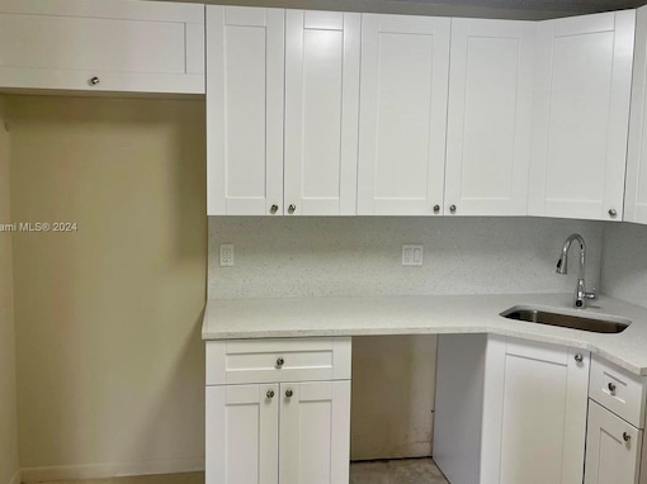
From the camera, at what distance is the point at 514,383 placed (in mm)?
2351

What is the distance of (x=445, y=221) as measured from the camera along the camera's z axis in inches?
114

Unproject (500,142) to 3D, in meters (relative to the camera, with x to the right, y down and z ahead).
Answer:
(0.83, -0.47, 2.54)

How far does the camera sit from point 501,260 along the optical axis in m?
2.96

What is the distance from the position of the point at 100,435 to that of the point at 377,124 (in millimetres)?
2093

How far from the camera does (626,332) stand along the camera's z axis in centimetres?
229

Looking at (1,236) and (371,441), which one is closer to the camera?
(1,236)

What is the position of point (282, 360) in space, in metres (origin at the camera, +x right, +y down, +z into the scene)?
(-0.17, 0.49, 2.26)

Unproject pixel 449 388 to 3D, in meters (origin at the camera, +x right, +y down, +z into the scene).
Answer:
(0.65, 0.75, 2.81)

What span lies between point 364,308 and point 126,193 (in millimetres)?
1301

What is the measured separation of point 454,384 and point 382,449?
61cm

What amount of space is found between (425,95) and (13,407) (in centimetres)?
249

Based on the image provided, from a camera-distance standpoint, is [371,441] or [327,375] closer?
[327,375]

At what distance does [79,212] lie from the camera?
264cm

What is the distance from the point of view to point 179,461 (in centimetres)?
287

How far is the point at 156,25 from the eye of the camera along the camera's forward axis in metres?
2.26

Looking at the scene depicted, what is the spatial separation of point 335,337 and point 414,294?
0.76 meters

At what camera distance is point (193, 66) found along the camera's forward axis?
90.3 inches

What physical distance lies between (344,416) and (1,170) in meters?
1.91

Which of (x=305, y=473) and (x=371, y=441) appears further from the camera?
(x=371, y=441)

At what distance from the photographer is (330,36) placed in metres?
2.35
